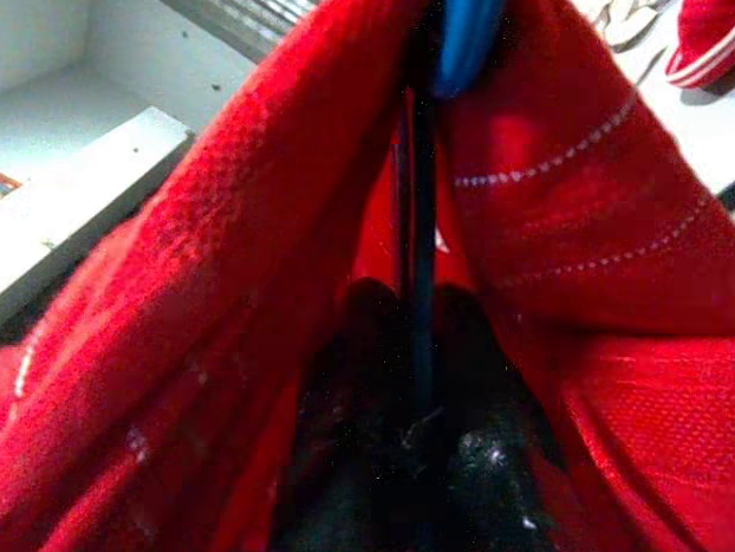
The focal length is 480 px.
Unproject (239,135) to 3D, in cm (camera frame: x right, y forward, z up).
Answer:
(-1.4, 5.1, 1.5)

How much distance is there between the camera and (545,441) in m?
0.066

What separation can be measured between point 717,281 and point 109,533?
0.259 feet

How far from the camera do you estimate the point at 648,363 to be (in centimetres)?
7.1

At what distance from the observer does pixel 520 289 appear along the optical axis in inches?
3.01

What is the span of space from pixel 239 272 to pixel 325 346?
0.020 meters

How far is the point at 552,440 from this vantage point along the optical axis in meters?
0.069

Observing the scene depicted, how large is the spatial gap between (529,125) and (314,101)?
0.026 metres

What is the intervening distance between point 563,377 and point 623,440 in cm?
1.2

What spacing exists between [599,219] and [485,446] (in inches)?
1.27

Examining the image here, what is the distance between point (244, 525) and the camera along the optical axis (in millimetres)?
61

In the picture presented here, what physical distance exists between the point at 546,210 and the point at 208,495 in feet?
0.181

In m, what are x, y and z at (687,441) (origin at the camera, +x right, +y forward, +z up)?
(0.045, 0.068, -0.023)

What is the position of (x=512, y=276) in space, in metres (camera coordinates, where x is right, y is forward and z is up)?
(0.022, 0.075, 0.000)

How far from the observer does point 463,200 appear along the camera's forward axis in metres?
0.070

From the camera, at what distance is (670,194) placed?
6.0 centimetres

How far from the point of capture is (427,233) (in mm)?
70

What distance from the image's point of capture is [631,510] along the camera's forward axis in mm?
70
